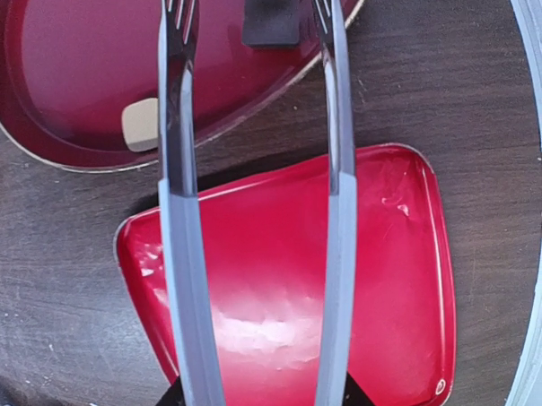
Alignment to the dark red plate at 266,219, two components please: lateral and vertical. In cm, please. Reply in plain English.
Move 0.2 cm to the right and 1.7 cm up to align with the dark red plate at 266,219.
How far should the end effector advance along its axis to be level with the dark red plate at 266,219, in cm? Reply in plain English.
8.2 cm ahead.
